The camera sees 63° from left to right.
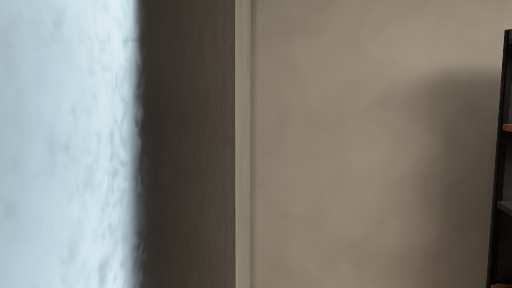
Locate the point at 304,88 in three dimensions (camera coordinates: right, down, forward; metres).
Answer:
(0.317, -0.363, 2.734)

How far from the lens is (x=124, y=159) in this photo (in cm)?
52.5

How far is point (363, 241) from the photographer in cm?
280.4

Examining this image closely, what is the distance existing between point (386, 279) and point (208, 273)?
7.075 ft

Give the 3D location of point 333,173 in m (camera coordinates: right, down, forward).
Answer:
(0.514, 0.196, 2.776)

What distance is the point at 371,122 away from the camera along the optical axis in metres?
2.71

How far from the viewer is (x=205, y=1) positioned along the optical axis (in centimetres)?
92.0

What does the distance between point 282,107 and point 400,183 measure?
91.6 centimetres

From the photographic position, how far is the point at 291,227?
2853 mm

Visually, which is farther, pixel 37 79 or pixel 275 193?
pixel 275 193

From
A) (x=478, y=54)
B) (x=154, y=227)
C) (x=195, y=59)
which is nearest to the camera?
(x=154, y=227)

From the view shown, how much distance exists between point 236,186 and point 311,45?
106.4cm

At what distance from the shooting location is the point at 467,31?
2574 mm

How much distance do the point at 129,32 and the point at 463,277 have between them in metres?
2.88

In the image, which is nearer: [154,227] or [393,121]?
[154,227]

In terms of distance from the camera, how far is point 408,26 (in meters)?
2.61

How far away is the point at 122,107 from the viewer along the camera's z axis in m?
0.52

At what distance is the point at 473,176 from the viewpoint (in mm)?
2670

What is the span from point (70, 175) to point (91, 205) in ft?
0.18

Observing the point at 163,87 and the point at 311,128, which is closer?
the point at 163,87

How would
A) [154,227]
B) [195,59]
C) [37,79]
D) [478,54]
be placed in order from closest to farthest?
[37,79] < [154,227] < [195,59] < [478,54]

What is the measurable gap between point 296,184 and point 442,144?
96.7cm

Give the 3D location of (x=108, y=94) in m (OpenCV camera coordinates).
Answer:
(-0.169, -0.057, 0.480)
